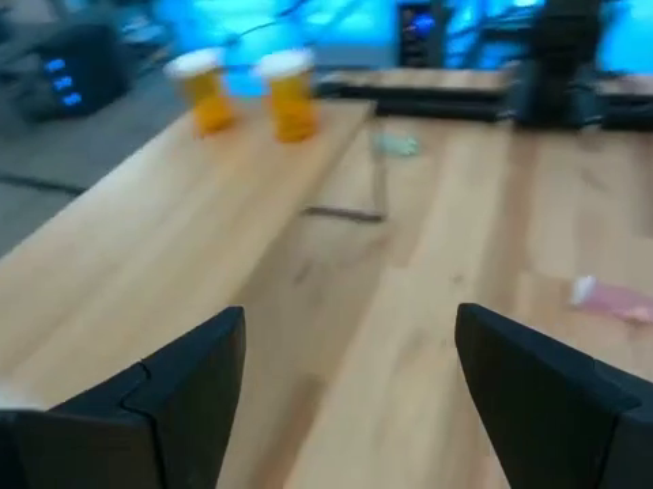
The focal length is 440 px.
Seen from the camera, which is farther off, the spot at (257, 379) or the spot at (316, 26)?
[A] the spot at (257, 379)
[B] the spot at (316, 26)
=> B
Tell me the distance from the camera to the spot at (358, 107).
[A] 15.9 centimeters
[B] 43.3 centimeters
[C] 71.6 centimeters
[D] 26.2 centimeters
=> B
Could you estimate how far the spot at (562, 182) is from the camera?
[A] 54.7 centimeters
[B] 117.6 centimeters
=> A
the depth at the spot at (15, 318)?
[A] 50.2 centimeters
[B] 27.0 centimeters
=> B
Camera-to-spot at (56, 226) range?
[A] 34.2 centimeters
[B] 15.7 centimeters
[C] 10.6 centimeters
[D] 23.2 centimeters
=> A
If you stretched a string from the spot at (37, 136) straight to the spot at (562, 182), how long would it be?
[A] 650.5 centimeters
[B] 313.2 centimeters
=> B
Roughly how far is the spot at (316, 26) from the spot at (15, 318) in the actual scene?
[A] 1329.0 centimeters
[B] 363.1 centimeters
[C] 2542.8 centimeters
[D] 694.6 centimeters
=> B
